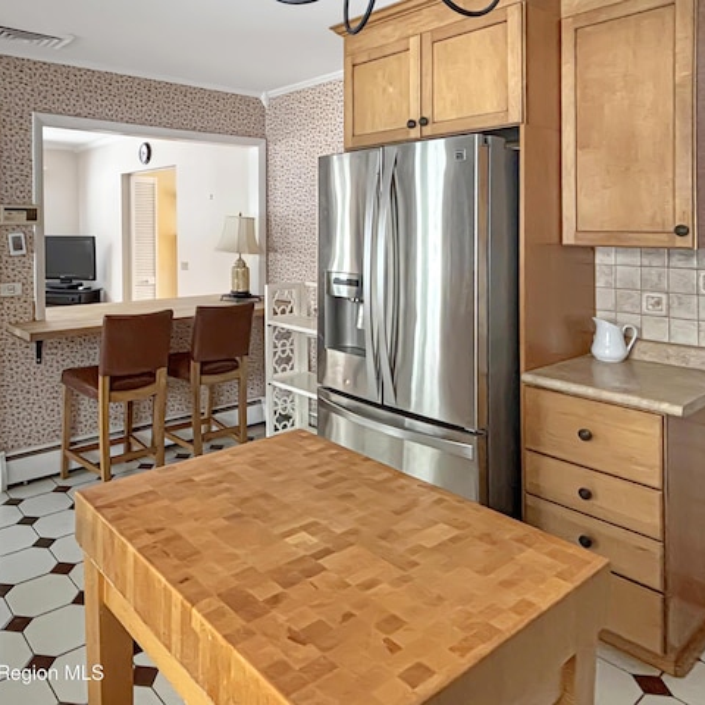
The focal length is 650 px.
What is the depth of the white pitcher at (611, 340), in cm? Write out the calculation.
Edges: (592, 339), (637, 339)
True size: about 17.6 cm
Size in pixels = 637 - 592 = 45 px
Depth = focal length * true size / size in pixels = 650 * 17.6 / 45 = 254.2 cm
